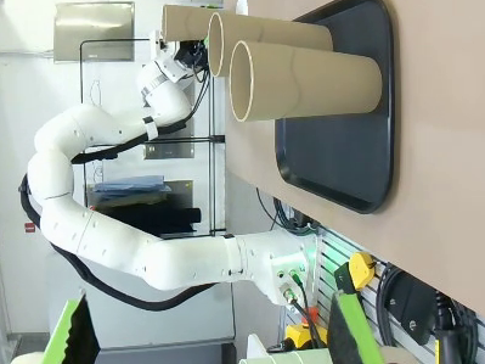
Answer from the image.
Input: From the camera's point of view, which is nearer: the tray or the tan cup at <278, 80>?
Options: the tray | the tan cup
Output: the tan cup
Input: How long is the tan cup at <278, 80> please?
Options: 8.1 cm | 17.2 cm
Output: 17.2 cm
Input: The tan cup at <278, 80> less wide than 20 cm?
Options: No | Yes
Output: Yes
